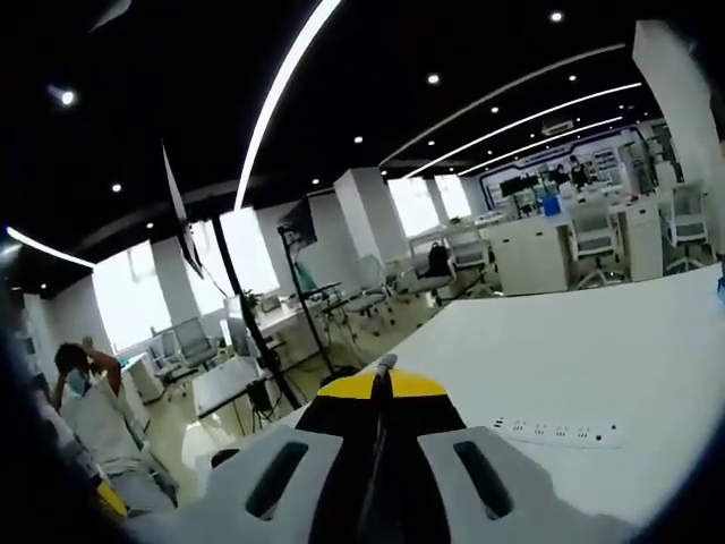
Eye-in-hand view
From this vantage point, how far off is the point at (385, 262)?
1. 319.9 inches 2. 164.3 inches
2.
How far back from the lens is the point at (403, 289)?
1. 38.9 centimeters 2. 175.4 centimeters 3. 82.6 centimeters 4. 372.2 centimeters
4.
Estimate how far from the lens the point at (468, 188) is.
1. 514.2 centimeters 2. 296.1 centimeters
1.
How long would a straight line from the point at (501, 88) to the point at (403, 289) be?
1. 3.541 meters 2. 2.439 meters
1.
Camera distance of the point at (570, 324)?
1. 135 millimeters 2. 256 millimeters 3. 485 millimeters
3.
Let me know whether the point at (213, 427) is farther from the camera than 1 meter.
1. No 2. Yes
2.
